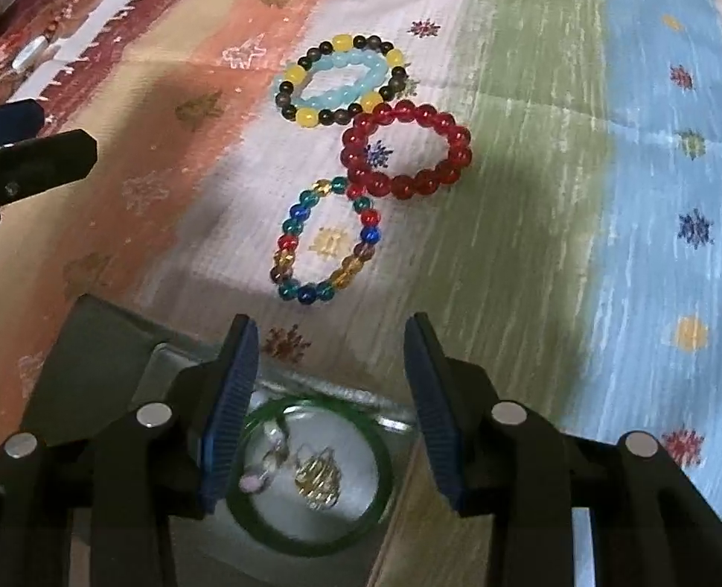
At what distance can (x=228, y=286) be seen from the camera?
0.231 meters

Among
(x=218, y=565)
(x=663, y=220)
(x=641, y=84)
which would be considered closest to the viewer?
(x=218, y=565)

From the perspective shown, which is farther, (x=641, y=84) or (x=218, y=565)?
(x=641, y=84)

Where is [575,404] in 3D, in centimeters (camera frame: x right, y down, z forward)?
(9.5, 5.2, 18.4)

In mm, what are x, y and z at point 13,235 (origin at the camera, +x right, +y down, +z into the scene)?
(-259, -32, 268)

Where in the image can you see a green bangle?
(312, 545)

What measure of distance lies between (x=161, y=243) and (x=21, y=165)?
137mm

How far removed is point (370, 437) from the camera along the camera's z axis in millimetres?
195

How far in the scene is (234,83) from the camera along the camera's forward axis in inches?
11.43

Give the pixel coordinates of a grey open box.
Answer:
(109, 353)

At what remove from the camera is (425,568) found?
0.555ft

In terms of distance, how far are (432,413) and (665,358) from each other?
0.502 ft

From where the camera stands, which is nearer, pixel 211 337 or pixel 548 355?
pixel 548 355

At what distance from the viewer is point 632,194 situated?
21.2 cm

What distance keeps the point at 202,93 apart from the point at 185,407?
27.8 centimetres

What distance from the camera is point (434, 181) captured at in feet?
0.772

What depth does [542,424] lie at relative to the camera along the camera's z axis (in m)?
0.080

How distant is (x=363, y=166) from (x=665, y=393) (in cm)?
19.7

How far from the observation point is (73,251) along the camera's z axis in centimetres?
25.0
